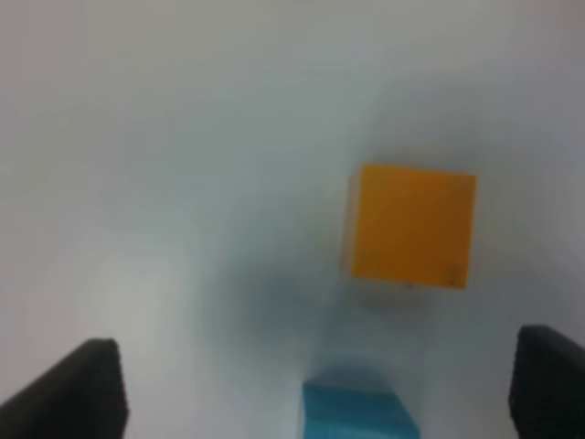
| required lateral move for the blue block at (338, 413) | right |
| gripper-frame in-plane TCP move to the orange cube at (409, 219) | 0.037 meters to the right, 0.004 meters up |
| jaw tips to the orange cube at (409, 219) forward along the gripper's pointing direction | 0.067 meters |
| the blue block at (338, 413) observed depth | 0.194 meters |
